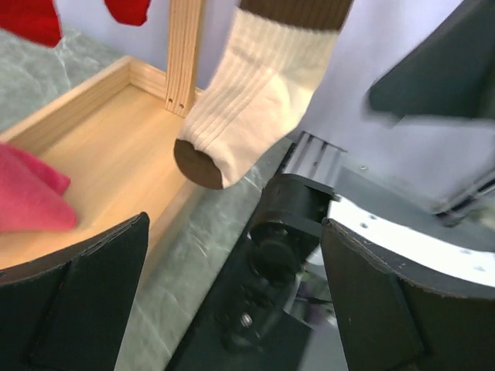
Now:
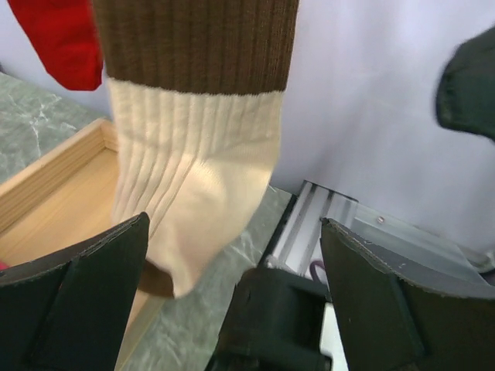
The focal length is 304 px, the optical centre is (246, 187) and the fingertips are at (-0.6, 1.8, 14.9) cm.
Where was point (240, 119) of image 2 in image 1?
[308, 49]
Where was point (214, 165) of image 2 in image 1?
[284, 79]
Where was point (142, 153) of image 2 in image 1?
[239, 66]
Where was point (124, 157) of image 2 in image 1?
[223, 68]
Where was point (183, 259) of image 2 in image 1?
[238, 155]
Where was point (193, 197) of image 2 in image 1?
[266, 101]
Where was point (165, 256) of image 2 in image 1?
[225, 152]
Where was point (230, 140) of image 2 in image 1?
[298, 63]
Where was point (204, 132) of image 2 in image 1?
[286, 55]
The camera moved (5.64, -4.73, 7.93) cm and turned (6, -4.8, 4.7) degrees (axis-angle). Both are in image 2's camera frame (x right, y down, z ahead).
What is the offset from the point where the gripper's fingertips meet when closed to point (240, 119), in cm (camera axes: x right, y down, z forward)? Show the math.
Match in image 1: (308, 49)
Lens distortion: small
Without the rotation = (308, 49) rotated by (-6, 4.8, -4.7) degrees = (322, 78)
Disparity in x = 322 - 240 = 82 px
Pixels from centre = 322 - 246 = 76 px
Depth = (focal length · move right - pixels from centre · move ahead) / disparity = (304 · 5.64 - 76 · 7.93) / 82 = (1714.56 - 602.68) / 82 = 1111.88 / 82 = 13.6 cm
Right of the camera = (x - centre x) · depth / focal length = (240 - 246) · 13.6 / 304 = -0.3 cm
Down from the camera = (y - centre y) · depth / focal length = (119 - 187) · 13.6 / 304 = -3.0 cm
Offset = (right, down, depth) - fingertips = (-0.3, -3.0, 13.6) - (-0.6, 1.8, 14.9) = (0.3, -4.8, -1.3) cm
Between the fingers? no
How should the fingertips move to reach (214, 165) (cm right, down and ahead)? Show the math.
Match in image 1: (284, 79)
Lens distortion: small
Without the rotation = (284, 79) rotated by (-6, 4.8, -4.7) degrees = (301, 109)
Disparity in x = 301 - 214 = 87 px
Pixels from centre = 301 - 246 = 55 px
Depth = (focal length · move right - pixels from centre · move ahead) / disparity = (304 · 5.64 - 55 · 7.93) / 87 = (1714.56 - 436.15) / 87 = 1278.41 / 87 = 14.7 cm
Right of the camera = (x - centre x) · depth / focal length = (214 - 246) · 14.7 / 304 = -1.5 cm
Down from the camera = (y - centre y) · depth / focal length = (165 - 187) · 14.7 / 304 = -1.1 cm
Offset = (right, down, depth) - fingertips = (-1.5, -1.1, 14.7) - (-0.6, 1.8, 14.9) = (-0.9, -2.9, -0.2) cm
Between the fingers? no
